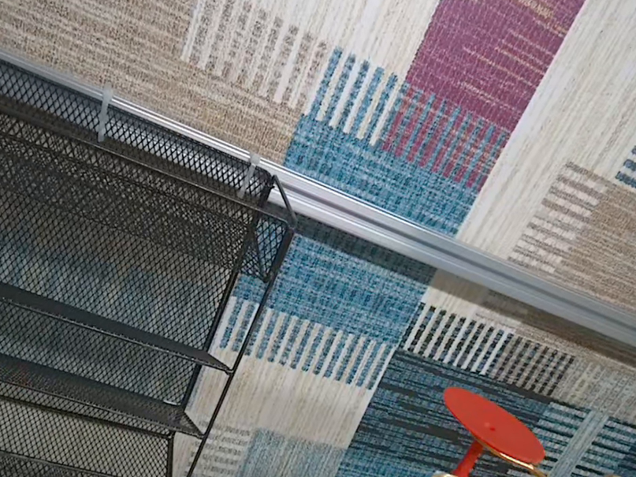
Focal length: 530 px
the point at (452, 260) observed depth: 56.4 cm
